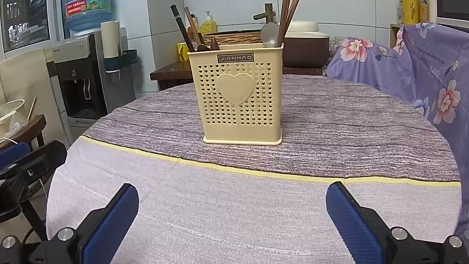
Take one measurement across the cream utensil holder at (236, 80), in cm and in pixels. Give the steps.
Physical span ~ 13.0 cm
Opposite edges: (196, 93), (281, 94)
Span in pixels = sqrt((281 - 196)**2 + (94 - 93)**2) = 85 px
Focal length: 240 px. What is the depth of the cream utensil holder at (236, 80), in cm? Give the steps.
Depth = focal length * physical span / span in pixels = 240 * 13.0 / 85 = 36.7 cm
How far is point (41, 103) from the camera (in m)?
0.892
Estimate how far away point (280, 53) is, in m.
0.312
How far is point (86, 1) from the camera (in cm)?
84.4
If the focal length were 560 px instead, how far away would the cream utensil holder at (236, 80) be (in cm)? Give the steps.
Depth = focal length * physical span / span in pixels = 560 * 13.0 / 85 = 85.6 cm
